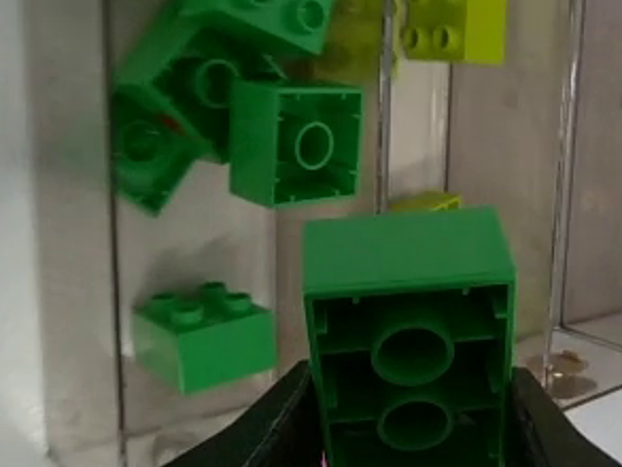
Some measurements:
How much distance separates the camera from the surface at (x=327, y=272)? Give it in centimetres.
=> Roughly 12.1 cm
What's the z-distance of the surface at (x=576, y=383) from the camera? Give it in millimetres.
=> Roughly 318 mm
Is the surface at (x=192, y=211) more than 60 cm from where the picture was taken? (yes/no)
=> No
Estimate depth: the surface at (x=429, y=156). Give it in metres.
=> Roughly 0.317 m
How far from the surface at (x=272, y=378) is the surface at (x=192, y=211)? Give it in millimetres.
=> Roughly 65 mm
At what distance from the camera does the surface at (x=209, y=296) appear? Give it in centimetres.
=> Roughly 26.1 cm
